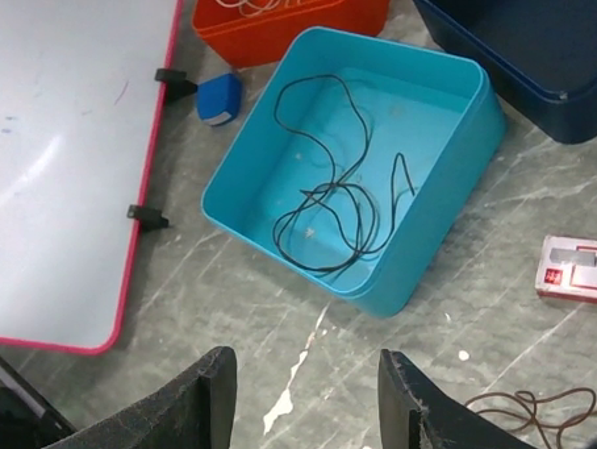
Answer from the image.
In this picture, the small red-and-white packet seen at 595,271 is left of the gripper or right?
right

How far apart are the fingertips and the teal bin seen at 312,212? [centimeters] Just the number.
34

How far must the jaws travel forward to reach the level of the small red-and-white packet seen at 595,271? [centimeters] Just the number.
15

